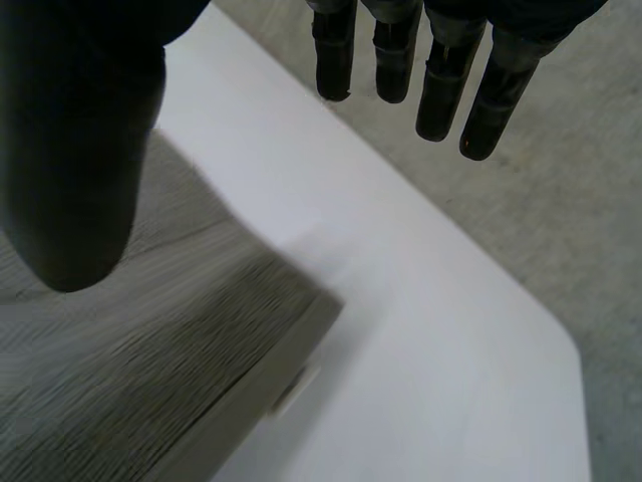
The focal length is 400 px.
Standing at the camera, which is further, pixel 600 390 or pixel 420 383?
pixel 600 390

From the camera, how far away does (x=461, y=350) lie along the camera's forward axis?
35.0cm

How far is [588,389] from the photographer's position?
0.55 metres

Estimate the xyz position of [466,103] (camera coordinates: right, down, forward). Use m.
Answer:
(0.196, -0.175, 0.516)

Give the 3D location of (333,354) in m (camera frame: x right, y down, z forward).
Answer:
(0.011, 0.077, 0.260)

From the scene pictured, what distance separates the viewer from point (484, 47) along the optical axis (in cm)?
48.7

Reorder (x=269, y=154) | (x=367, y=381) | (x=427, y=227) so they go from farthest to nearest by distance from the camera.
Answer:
(x=427, y=227) → (x=269, y=154) → (x=367, y=381)

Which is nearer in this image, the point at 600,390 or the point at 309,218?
the point at 309,218

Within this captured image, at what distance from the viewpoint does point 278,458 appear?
0.19m

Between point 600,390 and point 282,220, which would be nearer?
point 282,220

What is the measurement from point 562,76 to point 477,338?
324 mm

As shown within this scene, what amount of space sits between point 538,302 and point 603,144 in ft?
0.72

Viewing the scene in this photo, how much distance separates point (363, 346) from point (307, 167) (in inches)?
8.75

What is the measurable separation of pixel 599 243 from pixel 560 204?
68 millimetres

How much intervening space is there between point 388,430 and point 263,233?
16.4cm

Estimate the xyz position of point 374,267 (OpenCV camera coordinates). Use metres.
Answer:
(0.052, 0.027, 0.363)

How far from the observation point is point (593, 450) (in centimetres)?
57.5

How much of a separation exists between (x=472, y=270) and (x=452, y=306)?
0.12m

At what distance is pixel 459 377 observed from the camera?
1.062 ft

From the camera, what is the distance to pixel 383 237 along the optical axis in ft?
1.36

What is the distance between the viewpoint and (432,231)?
0.50m

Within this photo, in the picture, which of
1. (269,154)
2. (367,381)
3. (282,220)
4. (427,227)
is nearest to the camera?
(367,381)

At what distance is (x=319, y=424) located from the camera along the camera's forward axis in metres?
0.22
